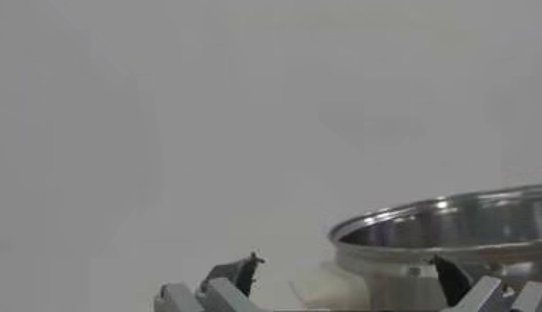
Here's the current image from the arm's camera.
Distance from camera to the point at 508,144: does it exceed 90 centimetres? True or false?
false
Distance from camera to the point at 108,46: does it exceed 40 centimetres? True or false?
true
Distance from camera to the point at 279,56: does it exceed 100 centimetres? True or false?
false
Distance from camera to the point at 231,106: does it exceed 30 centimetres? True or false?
true
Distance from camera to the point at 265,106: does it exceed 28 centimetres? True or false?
true
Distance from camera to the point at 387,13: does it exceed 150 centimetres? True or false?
false
